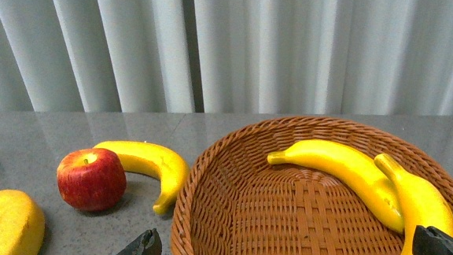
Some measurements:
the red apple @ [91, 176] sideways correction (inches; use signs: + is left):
7.1
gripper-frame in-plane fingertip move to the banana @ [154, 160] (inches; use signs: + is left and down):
5.2, 4.9
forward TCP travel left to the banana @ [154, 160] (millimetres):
268
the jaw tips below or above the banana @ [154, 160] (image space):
below
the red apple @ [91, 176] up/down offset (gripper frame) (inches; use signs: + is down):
4.2
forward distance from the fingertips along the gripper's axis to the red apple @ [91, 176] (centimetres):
20.6
